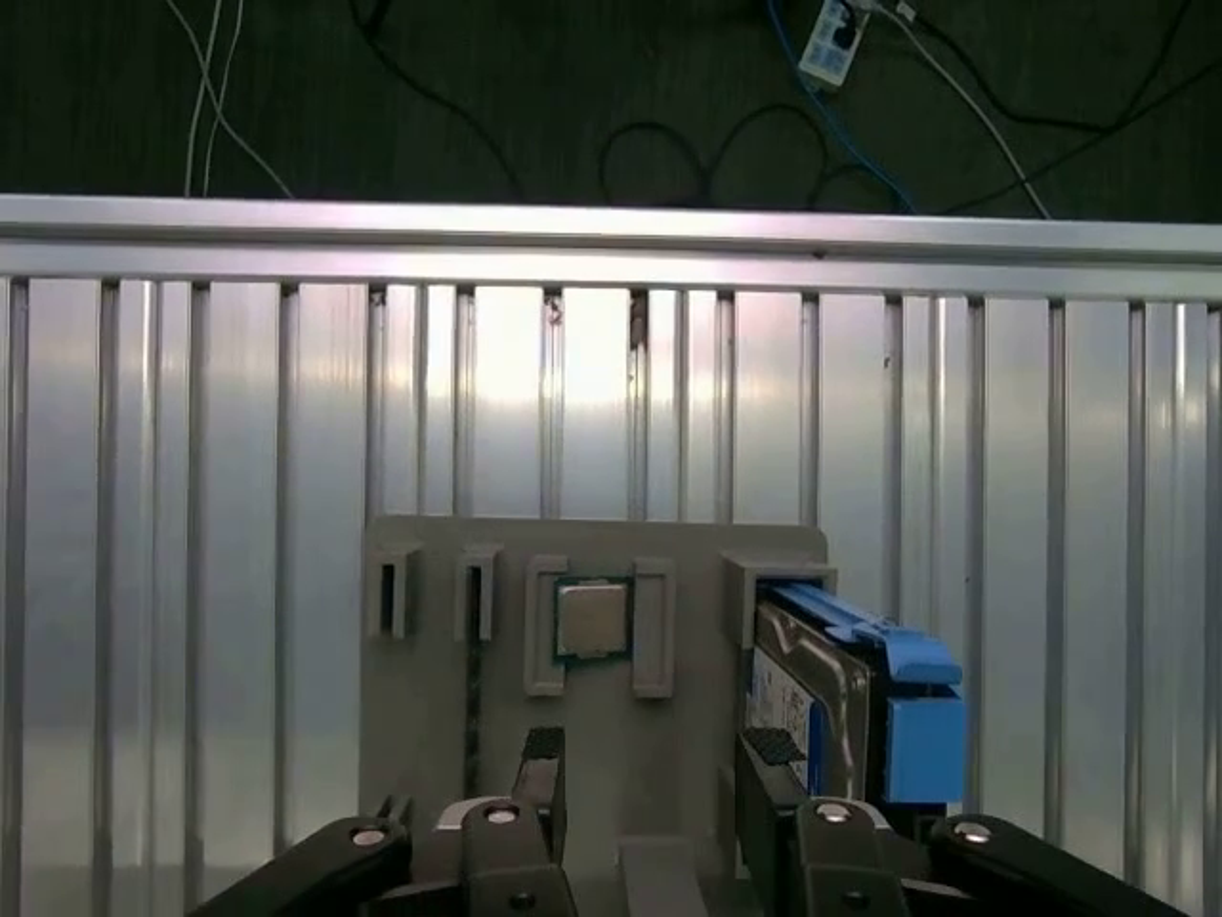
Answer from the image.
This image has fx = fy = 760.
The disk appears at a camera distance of 9 in.
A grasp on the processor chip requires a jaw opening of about 1 in.
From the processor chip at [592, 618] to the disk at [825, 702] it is 5 in.
